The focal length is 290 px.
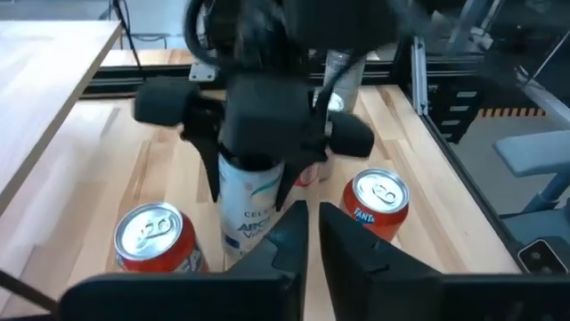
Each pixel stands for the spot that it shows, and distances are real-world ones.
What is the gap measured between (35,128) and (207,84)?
33.3 centimetres

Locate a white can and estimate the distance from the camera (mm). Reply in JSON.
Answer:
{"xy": [248, 201], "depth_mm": 235}

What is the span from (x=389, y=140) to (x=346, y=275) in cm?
47.2

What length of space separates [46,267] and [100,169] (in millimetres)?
153

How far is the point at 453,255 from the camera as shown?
1.195ft

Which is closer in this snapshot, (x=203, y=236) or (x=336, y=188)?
(x=203, y=236)

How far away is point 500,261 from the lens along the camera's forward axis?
360mm

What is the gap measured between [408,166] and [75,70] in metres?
0.488

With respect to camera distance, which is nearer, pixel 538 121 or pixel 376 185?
pixel 376 185

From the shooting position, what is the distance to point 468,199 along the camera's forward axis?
16.78 inches

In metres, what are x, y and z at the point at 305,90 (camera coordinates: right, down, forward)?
(0.011, -0.044, 0.175)

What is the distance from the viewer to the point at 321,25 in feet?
0.445

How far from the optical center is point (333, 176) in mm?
445

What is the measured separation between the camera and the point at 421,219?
39.9 cm

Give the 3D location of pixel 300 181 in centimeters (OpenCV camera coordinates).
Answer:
(1.5, 2.1, 33.4)

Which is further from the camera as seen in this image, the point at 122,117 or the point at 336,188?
the point at 122,117

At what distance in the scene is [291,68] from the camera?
18.7 cm

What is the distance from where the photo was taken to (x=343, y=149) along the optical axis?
0.230 metres
